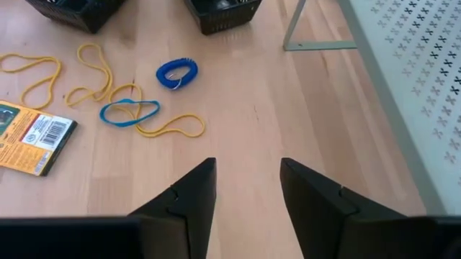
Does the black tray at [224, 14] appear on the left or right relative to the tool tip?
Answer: left
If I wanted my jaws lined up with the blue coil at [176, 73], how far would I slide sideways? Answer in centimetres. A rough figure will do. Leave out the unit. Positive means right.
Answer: -9
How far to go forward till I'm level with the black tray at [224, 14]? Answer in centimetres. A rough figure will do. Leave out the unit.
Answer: 28
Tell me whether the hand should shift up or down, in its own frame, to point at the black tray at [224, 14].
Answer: up
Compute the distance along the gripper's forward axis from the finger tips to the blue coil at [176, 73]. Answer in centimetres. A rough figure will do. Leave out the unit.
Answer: 25
